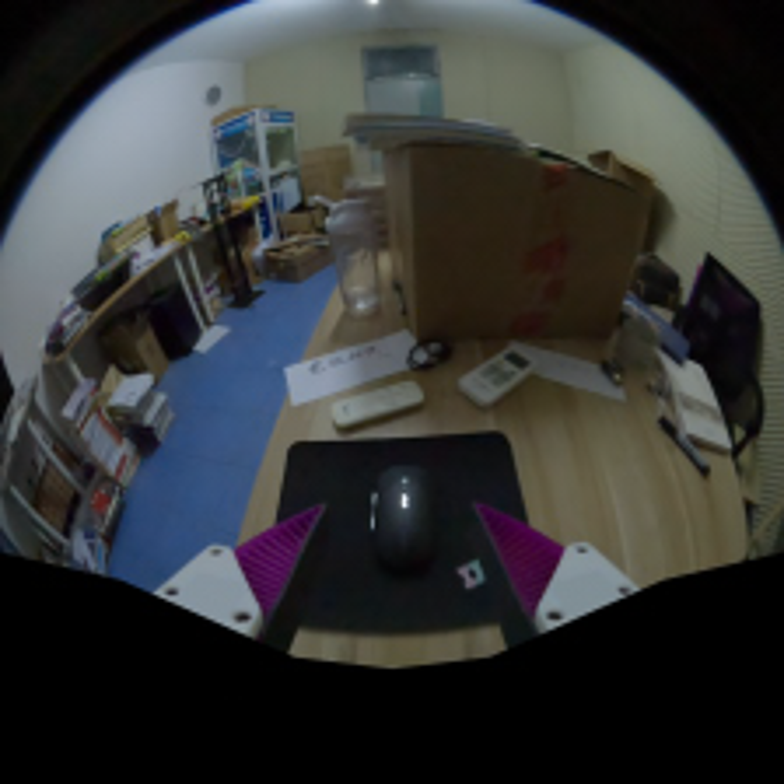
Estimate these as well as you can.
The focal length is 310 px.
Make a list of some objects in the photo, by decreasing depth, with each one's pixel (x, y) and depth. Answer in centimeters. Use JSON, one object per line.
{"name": "large cardboard box", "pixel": [323, 169], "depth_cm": 233.4}
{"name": "large cardboard box", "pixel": [292, 260], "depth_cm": 224.8}
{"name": "white paper sheet", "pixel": [215, 334], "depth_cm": 192.5}
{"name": "white paper sheet", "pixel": [376, 358], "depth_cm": 46.9}
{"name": "clear plastic bottle", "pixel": [351, 229], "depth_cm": 43.7}
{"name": "white paper sheet", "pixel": [561, 369], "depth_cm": 42.9}
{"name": "white remote control", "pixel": [488, 383], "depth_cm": 39.2}
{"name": "white remote control", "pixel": [400, 397], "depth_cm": 39.0}
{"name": "large cardboard box", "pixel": [484, 243], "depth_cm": 36.4}
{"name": "black computer mouse", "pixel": [404, 537], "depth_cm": 23.6}
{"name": "black mouse pad", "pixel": [334, 586], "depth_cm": 23.5}

